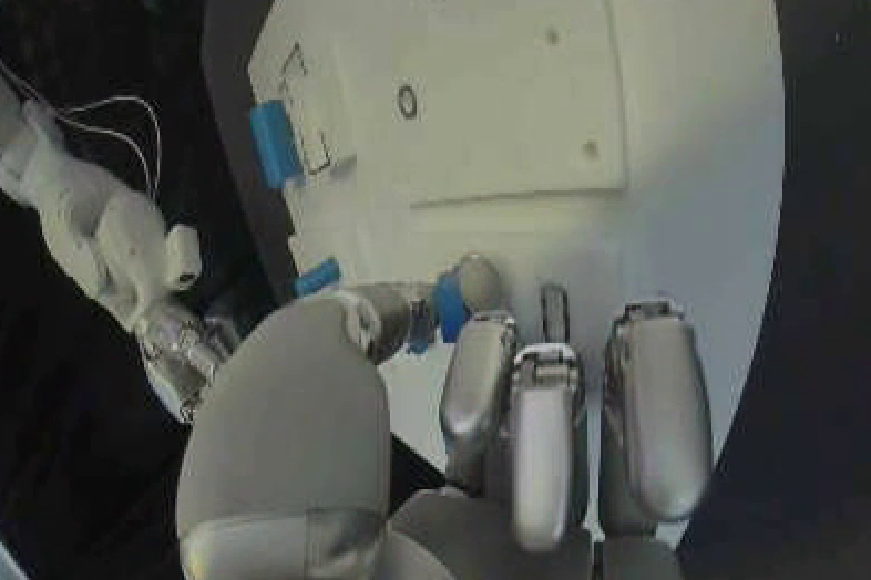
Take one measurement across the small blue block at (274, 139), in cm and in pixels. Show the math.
Actual span ≈ 5.8 cm
Edges: (266, 104), (285, 182)
Span in pixels = √((285 − 266)² + (182 − 104)²) = 80 px
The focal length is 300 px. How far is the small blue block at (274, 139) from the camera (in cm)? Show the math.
Distance from the camera = focal length × actual span ÷ span in pixels = 300 × 5.8 ÷ 80 = 21.8 cm
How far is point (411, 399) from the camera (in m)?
0.257
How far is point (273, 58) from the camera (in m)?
0.202
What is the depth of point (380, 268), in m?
0.211
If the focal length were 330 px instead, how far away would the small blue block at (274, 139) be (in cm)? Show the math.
Distance from the camera = focal length × actual span ÷ span in pixels = 330 × 5.8 ÷ 80 = 23.9 cm
